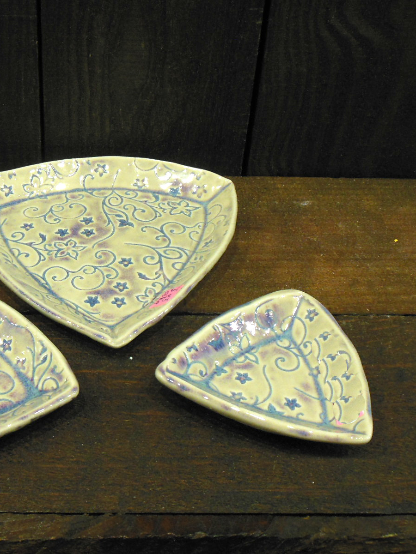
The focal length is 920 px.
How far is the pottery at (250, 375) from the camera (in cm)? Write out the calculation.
Edges: (167, 354), (371, 436)
Real size ≈ 12.0 cm
Size in pixels = √((371 - 167)² + (436 - 354)²) = 220 px
Depth = focal length × real size / size in pixels = 920 × 12.0 / 220 = 50.2 cm
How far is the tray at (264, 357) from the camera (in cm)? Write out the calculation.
Edges: (170, 351), (372, 433)
Real size ≈ 11.9 cm
Size in pixels = √((372 - 170)² + (433 - 351)²) = 218 px
Depth = focal length × real size / size in pixels = 920 × 11.9 / 218 = 50.2 cm
